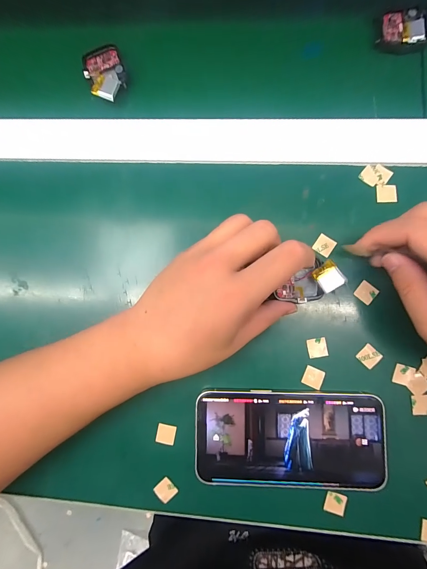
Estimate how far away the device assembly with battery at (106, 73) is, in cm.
25.8
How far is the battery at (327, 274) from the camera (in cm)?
22.1
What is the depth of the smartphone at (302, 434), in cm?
22.3
